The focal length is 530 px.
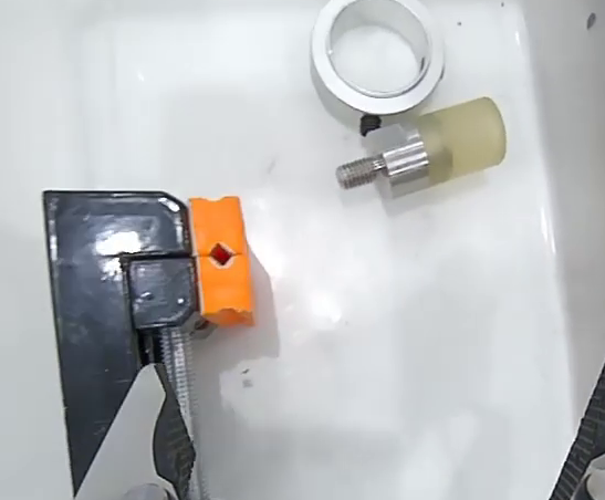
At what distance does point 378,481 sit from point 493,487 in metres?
0.043

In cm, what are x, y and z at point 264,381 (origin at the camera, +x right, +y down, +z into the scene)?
(-1.5, 4.8, 18.8)

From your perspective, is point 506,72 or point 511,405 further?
point 506,72

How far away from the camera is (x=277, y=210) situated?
203mm

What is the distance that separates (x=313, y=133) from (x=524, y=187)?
82mm

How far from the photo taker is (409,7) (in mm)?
210

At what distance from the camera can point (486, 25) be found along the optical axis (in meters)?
0.217

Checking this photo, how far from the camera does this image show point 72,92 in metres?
0.218

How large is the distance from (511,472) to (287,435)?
83 millimetres

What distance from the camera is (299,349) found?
0.191 m

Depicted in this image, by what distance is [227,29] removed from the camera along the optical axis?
0.725 feet

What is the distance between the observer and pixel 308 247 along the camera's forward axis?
0.655ft

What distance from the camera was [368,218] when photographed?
201 mm

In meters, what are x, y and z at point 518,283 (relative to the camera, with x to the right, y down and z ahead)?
(0.077, 0.013, 0.191)

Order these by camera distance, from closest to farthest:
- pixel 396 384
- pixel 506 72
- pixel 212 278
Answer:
pixel 212 278, pixel 396 384, pixel 506 72

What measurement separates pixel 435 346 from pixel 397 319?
1.7 centimetres

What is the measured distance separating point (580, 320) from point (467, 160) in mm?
70

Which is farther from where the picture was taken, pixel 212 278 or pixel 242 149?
pixel 242 149

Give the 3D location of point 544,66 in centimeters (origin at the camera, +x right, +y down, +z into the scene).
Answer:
(8.9, -6.9, 20.5)

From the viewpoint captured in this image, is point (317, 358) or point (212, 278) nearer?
point (212, 278)

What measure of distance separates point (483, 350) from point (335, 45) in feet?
0.414

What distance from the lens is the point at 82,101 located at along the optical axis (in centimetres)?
21.7

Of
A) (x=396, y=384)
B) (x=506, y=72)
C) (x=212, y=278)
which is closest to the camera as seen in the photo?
(x=212, y=278)
